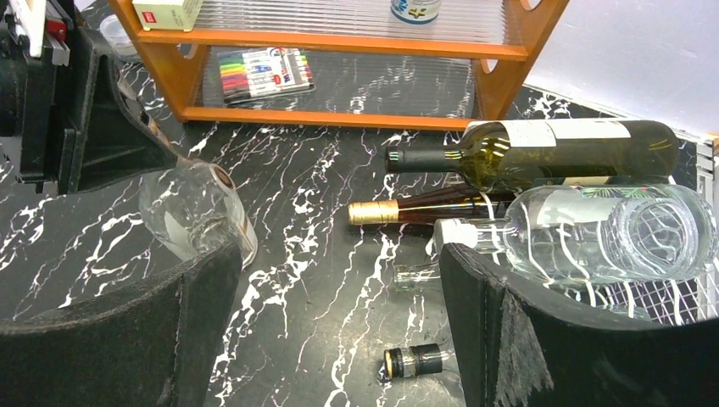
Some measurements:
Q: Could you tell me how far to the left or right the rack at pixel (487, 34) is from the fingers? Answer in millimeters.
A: 179 mm right.
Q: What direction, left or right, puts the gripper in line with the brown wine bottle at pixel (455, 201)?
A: Right.
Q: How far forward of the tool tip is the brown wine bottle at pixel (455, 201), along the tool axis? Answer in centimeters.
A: 21.7 cm.
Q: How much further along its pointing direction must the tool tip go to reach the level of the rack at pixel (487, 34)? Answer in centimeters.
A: 39.3 cm.
